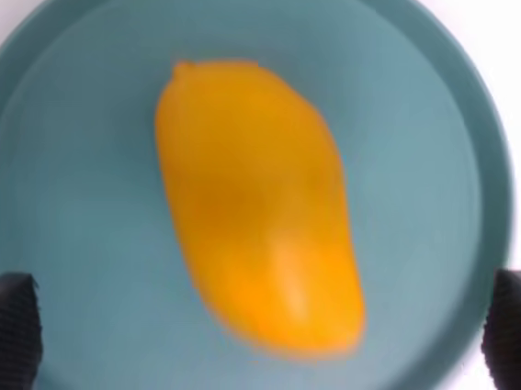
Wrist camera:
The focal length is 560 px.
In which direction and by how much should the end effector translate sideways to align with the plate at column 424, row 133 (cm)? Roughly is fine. right by 7 centimetres
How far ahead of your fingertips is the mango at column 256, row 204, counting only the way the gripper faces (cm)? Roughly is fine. about 7 centimetres
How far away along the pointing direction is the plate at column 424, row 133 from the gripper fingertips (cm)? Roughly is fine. about 13 centimetres
